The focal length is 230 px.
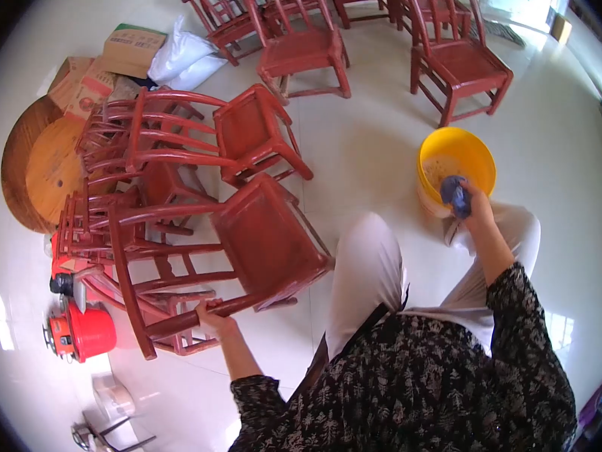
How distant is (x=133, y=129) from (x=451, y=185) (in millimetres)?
906

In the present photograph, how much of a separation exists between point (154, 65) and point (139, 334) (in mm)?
1867

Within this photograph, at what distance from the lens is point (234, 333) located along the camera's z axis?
17.27 inches

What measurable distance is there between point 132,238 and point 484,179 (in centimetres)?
160.9

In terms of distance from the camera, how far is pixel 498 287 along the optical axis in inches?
11.10

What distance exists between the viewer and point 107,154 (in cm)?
139.0

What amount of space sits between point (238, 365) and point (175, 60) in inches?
72.43

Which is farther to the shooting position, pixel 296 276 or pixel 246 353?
pixel 296 276

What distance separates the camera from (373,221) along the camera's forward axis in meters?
0.462

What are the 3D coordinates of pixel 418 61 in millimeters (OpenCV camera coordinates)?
(465, -661, 667)

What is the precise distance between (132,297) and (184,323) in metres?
0.133

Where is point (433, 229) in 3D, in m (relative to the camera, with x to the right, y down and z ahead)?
(0.497, 0.012, 0.772)

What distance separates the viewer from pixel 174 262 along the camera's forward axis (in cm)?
53.3

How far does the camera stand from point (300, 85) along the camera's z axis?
1.095 m

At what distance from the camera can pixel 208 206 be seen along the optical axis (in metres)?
0.765

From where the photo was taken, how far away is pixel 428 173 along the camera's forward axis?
73.4 cm

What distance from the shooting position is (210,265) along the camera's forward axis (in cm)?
108.0

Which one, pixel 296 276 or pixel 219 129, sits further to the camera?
pixel 219 129

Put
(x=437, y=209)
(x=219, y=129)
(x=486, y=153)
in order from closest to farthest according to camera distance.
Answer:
1. (x=486, y=153)
2. (x=437, y=209)
3. (x=219, y=129)

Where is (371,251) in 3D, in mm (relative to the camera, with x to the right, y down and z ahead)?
(140, 52, 446)

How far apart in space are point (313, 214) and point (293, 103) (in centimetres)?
65.9

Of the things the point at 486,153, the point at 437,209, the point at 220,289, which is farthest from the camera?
the point at 220,289

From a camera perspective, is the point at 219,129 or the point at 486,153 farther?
the point at 219,129
